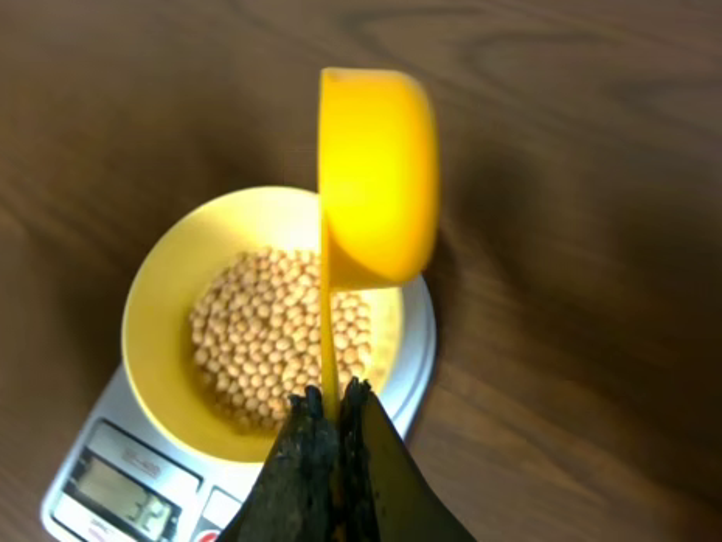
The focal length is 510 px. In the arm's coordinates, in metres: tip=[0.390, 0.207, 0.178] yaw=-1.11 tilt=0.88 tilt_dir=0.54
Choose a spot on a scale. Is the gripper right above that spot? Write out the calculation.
Scale: at (135, 493)
Going straight down, the gripper lands at: (359, 479)
Offset right in the image ≈ -0.112 m
Offset up in the image ≈ -0.007 m
Image right, in the arm's axes = (cos(yaw), sin(yaw)) = (cos(-1.11), sin(-1.11)) = (0.445, -0.896)
Image up, in the arm's axes = (-sin(yaw), cos(yaw)) = (0.896, 0.445)
Move = offset right × image right + offset up × image up = -0.112 × (0.445, -0.896) + (-0.007) × (0.896, 0.445) = (-0.056, 0.097) m
New position = tip + move = (0.390, 0.207) + (-0.056, 0.097) = (0.334, 0.304) m
Length of the move = √((-0.056)² + 0.097²) = 0.112 m
Lined up (within 0.02 m)? 0.112 ≥ 0.02, so no
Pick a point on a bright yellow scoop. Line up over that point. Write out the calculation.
Bright yellow scoop: at (378, 143)
Going straight down, the gripper lands at: (359, 479)
Offset right in the image ≈ 0.013 m
Offset up in the image ≈ 0.063 m
Image right, in the arm's axes = (cos(yaw), sin(yaw)) = (cos(-1.11), sin(-1.11)) = (0.445, -0.896)
Image up, in the arm's axes = (-sin(yaw), cos(yaw)) = (0.896, 0.445)
Move = offset right × image right + offset up × image up = 0.013 × (0.445, -0.896) + 0.063 × (0.896, 0.445) = (0.062, 0.016) m
New position = tip + move = (0.390, 0.207) + (0.062, 0.016) = (0.452, 0.223) m
Length of the move = √(0.062² + 0.016²) = 0.064 m
Already lined up (within 0.02 m)? 0.064 ≥ 0.02, so no
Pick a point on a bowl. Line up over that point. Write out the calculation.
Bowl: at (260, 216)
Going straight down, the gripper lands at: (359, 479)
Offset right in the image ≈ -0.041 m
Offset up in the image ≈ 0.112 m
Image right, in the arm's axes = (cos(yaw), sin(yaw)) = (cos(-1.11), sin(-1.11)) = (0.445, -0.896)
Image up, in the arm's axes = (-sin(yaw), cos(yaw)) = (0.896, 0.445)
Move = offset right × image right + offset up × image up = -0.041 × (0.445, -0.896) + 0.112 × (0.896, 0.445) = (0.082, 0.087) m
New position = tip + move = (0.390, 0.207) + (0.082, 0.087) = (0.472, 0.294) m
Length of the move = √(0.082² + 0.087²) = 0.120 m
Already lined up (within 0.02 m)? 0.120 ≥ 0.02, so no
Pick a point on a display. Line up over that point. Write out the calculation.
Display: at (104, 485)
Going straight down, the gripper lands at: (359, 479)
Offset right in the image ≈ -0.129 m
Offset up in the image ≈ -0.004 m
Image right, in the arm's axes = (cos(yaw), sin(yaw)) = (cos(-1.11), sin(-1.11)) = (0.445, -0.896)
Image up, in the arm's axes = (-sin(yaw), cos(yaw)) = (0.896, 0.445)
Move = offset right × image right + offset up × image up = -0.129 × (0.445, -0.896) + (-0.004) × (0.896, 0.445) = (-0.061, 0.114) m
New position = tip + move = (0.390, 0.207) + (-0.061, 0.114) = (0.329, 0.321) m
Length of the move = √((-0.061)² + 0.114²) = 0.129 m
Already lined up (within 0.02 m)? 0.129 ≥ 0.02, so no
